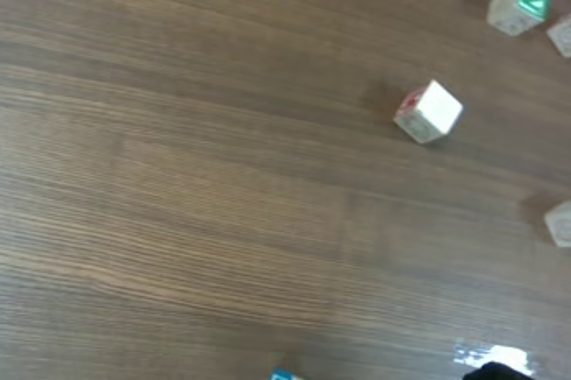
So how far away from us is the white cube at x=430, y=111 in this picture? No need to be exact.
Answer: 378 mm
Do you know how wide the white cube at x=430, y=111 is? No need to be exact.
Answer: 38 mm
